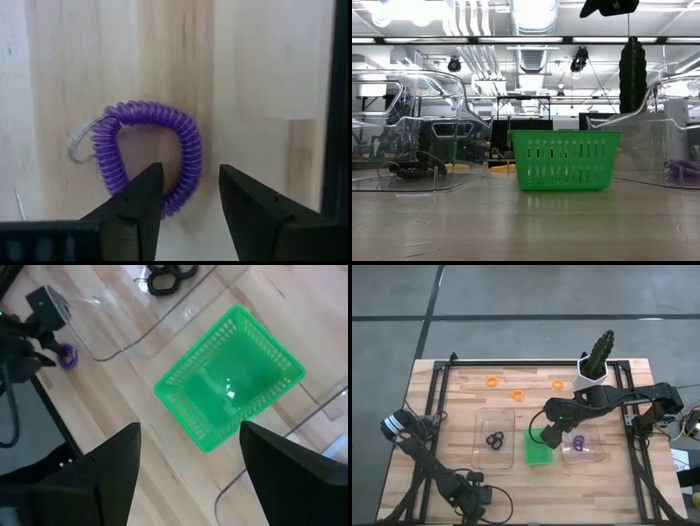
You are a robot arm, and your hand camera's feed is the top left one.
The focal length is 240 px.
Q: what depth is the purple spring keychain at (186, 148) at
(in centimetres) A rough figure will do. Say it as you would aloud.
A: Ten centimetres
Q: I want the one farther from the camera, pixel (149, 59) or pixel (38, 228).
A: Pixel (149, 59)
Q: If I'm looking through this camera, how far away is pixel (236, 99)? (in centimetres) A rough figure will do. Say it as you would aloud.
A: Eleven centimetres
Q: Give me the difference in range between pixel (181, 99) and pixel (132, 212), the first being farther. (in centimetres) A rough figure will do. Say it as you would aloud.
A: Four centimetres
Q: Between pixel (149, 59) and the purple spring keychain at (186, 148), what's the distance? (in centimetres) A rough figure will do. Say it as you would aloud.
A: Four centimetres
Q: Find the distance between pixel (9, 179) and the camera. (in centimetres) A rough figure will do. Say it as you would aloud.
A: Ten centimetres
Q: What's the camera's distance to pixel (326, 137)? (in centimetres) A rough figure will do. Say it as you would aloud.
A: Twelve centimetres
Q: What's the spatial distance between pixel (9, 179) and pixel (236, 99)? (in centimetres) A rough figure will do. Say it as you would aloud.
A: Eleven centimetres
